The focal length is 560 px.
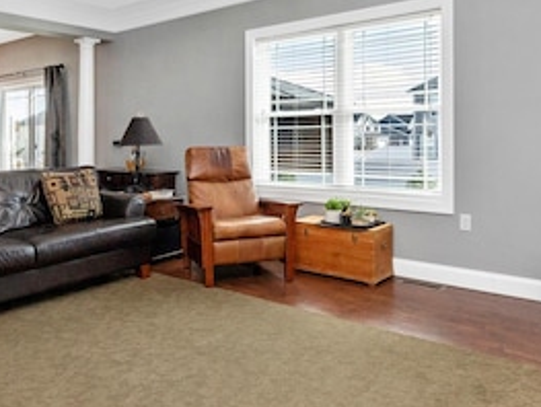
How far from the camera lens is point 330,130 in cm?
488

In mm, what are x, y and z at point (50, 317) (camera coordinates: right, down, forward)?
(-1367, 681, 3446)

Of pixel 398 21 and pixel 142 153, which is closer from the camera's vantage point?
pixel 398 21

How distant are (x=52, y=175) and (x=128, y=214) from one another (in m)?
0.67

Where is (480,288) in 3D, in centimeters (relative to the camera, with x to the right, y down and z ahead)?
(144, 55, 415)

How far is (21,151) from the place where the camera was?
26.1 ft

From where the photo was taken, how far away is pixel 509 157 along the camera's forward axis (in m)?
3.94

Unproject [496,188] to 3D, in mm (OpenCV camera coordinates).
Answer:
(1538, -141, 4013)

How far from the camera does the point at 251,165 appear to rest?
525cm

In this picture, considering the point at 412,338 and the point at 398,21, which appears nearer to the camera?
the point at 412,338

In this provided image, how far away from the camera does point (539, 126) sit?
3805mm

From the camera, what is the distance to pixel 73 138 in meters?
6.78

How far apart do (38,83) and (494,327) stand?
21.5 feet

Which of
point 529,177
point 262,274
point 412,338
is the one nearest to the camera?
point 412,338

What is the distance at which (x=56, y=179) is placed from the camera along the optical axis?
13.9 ft

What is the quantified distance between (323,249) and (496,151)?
1.42 meters

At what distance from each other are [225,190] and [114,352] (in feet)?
6.47

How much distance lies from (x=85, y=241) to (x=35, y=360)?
1153mm

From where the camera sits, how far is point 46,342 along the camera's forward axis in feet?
10.0

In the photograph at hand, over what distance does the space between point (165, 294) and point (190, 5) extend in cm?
309

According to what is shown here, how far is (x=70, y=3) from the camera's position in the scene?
567 centimetres

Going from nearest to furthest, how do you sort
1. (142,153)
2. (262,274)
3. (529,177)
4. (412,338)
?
(412,338)
(529,177)
(262,274)
(142,153)

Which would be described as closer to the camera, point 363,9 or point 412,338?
point 412,338
